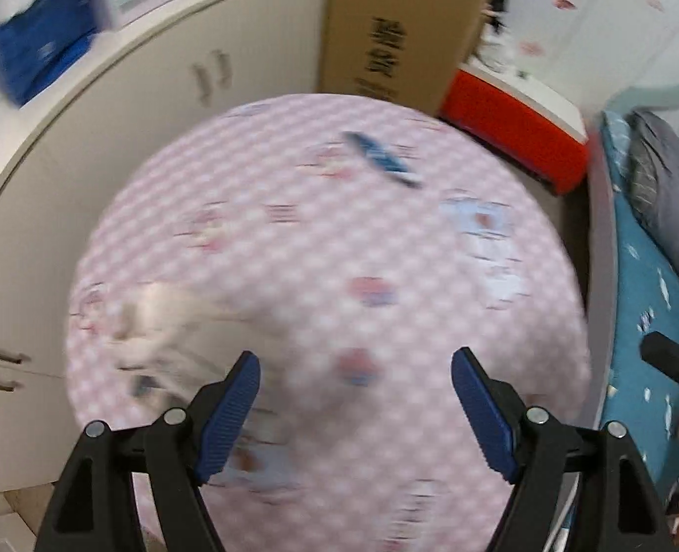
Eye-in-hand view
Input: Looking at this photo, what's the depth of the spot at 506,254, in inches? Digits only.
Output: 11
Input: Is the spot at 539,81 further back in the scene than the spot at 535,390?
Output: yes
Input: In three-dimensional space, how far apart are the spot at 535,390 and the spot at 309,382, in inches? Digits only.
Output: 9
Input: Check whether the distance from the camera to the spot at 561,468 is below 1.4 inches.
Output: no
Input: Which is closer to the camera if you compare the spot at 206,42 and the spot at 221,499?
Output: spot at 221,499
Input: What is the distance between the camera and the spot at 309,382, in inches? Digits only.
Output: 9
